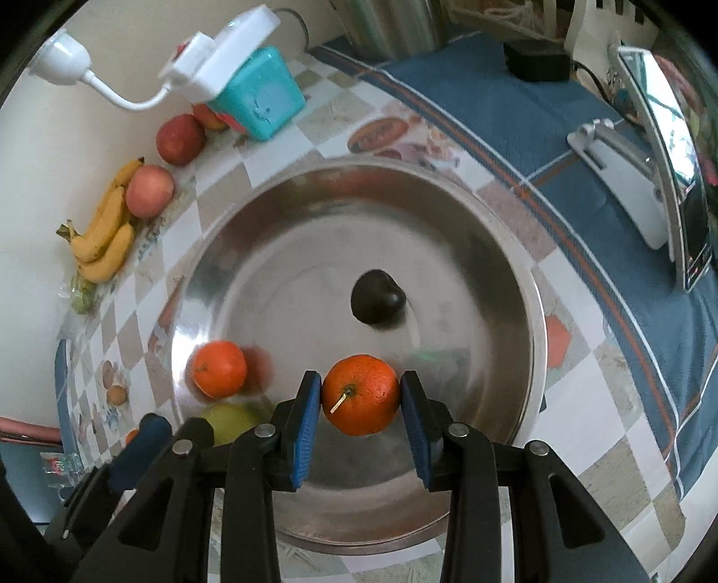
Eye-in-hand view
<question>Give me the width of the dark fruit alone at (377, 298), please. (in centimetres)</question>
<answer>2.7 centimeters</answer>
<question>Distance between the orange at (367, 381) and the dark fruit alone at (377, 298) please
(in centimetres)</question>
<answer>4.2 centimeters</answer>
